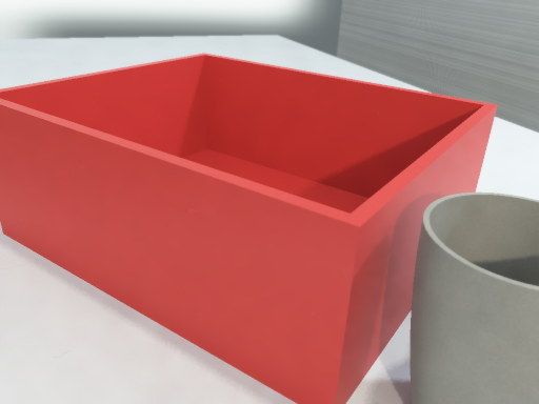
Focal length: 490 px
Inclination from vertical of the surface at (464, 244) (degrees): 4
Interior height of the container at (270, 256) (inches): 2.9
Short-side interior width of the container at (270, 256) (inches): 6.4
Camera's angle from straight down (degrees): 63
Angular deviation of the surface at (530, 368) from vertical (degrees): 6
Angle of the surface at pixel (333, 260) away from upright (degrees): 0
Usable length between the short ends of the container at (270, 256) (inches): 7.9
